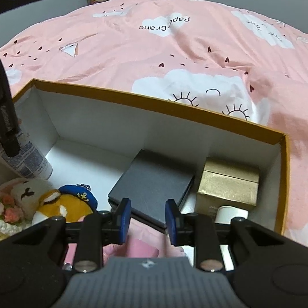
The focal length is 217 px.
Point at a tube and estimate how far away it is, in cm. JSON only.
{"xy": [23, 157], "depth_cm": 22.9}
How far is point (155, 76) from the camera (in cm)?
35.4
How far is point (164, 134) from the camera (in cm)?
22.2
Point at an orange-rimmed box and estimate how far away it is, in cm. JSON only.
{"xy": [213, 113], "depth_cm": 17.7}
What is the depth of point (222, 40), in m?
0.475
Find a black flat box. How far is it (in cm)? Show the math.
Pixel: (152, 192)
Endpoints: (125, 171), (184, 203)
Span in the image = √((184 − 125)² + (203 − 171)²) = 67 px
Actual span ≈ 7.3 cm
Depth = focal length × actual span / span in the image = 217 × 7.3 / 67 = 23.6 cm
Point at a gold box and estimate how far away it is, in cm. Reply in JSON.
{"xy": [227, 186], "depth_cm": 19.3}
